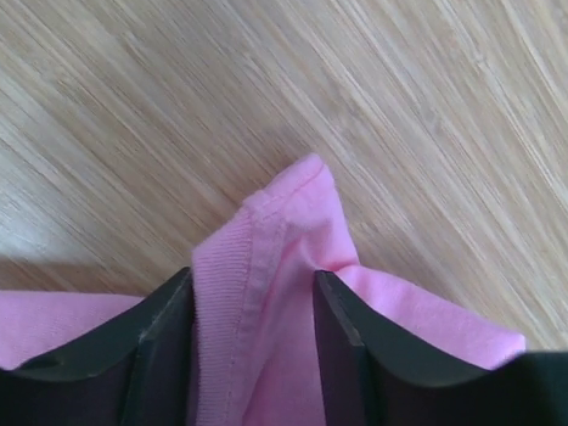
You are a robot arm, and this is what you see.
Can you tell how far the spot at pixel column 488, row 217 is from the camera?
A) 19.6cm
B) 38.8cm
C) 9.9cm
A
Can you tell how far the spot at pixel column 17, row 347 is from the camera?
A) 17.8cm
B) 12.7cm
B
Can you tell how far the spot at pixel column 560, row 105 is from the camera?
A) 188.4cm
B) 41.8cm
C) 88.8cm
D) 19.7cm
D
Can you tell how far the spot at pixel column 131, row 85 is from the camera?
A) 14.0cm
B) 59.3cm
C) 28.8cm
A
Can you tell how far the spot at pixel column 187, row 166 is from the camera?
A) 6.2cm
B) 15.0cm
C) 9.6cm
B
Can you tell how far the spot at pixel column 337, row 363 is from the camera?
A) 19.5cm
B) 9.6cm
B
